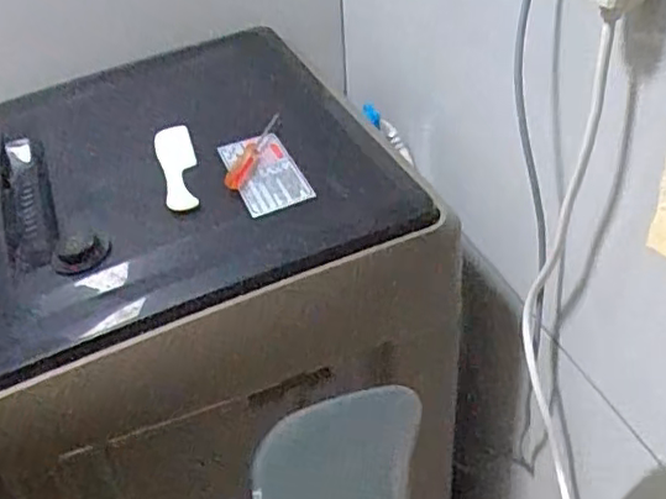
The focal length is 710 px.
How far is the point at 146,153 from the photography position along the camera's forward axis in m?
0.74

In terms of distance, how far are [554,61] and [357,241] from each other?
0.28 metres

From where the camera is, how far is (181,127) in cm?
73.5

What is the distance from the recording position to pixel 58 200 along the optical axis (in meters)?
0.75

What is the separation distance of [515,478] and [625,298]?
314 mm

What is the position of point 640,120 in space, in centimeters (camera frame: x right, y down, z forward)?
(23.3, -9.8, 53.6)

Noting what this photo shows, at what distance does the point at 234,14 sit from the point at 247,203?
34.26 inches

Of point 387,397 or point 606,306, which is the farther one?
point 606,306

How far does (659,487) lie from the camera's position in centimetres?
52.9

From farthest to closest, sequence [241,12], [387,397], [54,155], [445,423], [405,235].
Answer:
[241,12], [54,155], [445,423], [405,235], [387,397]

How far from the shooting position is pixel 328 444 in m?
0.35

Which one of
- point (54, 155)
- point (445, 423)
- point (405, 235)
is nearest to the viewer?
point (405, 235)

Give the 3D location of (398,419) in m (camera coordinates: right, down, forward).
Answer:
(0.034, 0.088, 0.368)

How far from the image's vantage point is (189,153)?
70.6 cm

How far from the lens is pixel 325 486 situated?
1.096 feet

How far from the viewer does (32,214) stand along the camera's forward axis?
2.424 feet

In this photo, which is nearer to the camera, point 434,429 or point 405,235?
point 405,235

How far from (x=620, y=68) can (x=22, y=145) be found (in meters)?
0.64

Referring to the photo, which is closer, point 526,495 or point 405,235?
point 405,235

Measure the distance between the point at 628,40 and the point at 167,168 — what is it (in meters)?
0.43

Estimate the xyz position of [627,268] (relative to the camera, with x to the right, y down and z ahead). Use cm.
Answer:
(25.5, 1.7, 61.2)

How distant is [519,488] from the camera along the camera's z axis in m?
0.83

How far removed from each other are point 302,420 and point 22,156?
23.38 inches
